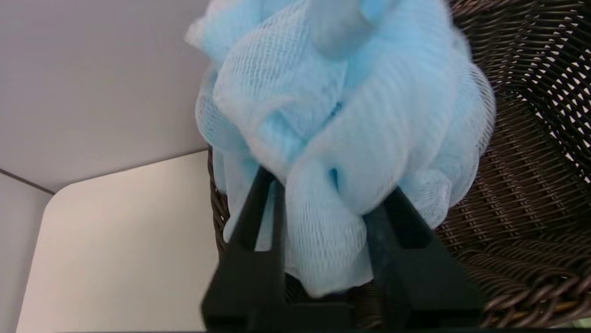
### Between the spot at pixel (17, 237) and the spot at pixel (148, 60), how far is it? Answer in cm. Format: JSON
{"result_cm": 22.7}

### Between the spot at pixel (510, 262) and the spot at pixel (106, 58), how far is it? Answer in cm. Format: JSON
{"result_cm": 29.3}

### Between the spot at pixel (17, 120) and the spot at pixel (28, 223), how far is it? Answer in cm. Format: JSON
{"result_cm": 12.2}

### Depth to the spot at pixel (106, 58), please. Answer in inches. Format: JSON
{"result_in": 8.2}

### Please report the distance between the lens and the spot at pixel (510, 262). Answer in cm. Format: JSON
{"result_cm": 18.3}

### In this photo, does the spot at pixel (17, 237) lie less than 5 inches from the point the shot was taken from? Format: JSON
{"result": false}

